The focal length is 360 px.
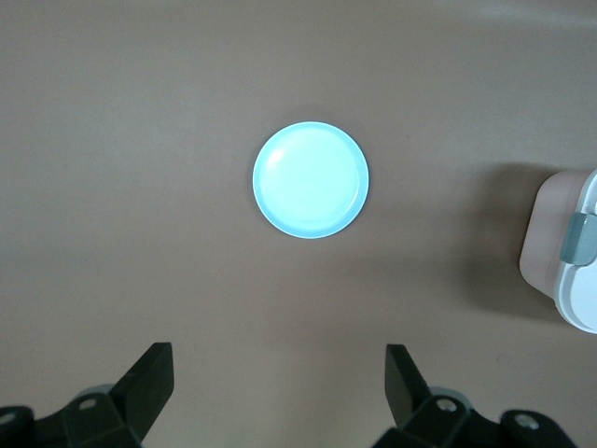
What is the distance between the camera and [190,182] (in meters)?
0.601

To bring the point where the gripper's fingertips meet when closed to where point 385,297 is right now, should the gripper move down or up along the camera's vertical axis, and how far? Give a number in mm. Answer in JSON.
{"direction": "down", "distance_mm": 57}

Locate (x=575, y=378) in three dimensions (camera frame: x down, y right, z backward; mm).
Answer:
(269, 490, -642)

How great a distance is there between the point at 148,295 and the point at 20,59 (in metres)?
0.433

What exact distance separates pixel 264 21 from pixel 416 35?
0.779ft

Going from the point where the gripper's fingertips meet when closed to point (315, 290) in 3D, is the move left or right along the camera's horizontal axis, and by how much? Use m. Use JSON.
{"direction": "right", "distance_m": 0.035}

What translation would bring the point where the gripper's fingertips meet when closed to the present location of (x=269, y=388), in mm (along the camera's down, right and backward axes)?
(231, -49, -493)

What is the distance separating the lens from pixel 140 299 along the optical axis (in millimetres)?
635

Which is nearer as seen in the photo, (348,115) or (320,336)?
(348,115)

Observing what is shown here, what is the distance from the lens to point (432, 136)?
581 mm

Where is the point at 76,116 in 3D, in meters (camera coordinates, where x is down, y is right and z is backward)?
(-0.183, -0.368, -0.588)

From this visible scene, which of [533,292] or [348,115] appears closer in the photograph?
[348,115]

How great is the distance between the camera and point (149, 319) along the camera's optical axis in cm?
64.1

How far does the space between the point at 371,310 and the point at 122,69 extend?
0.573 metres

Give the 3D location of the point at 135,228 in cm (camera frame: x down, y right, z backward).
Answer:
(0.0, -28.3, -61.5)

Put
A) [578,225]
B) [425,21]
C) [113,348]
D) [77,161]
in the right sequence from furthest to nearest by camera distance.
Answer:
[113,348]
[77,161]
[425,21]
[578,225]

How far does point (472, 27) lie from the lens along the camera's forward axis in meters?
0.554

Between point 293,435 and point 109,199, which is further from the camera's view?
point 293,435

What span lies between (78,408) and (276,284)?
52.5 centimetres

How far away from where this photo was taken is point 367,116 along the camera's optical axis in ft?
1.897

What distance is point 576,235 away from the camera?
17.61 inches

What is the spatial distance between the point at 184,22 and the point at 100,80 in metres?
0.165

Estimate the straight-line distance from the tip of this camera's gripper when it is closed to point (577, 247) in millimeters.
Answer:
454

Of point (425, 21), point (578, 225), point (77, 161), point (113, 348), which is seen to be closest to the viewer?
point (578, 225)

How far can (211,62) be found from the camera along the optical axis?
57.1 cm

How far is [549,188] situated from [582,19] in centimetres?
26.2

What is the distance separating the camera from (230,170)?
0.596m
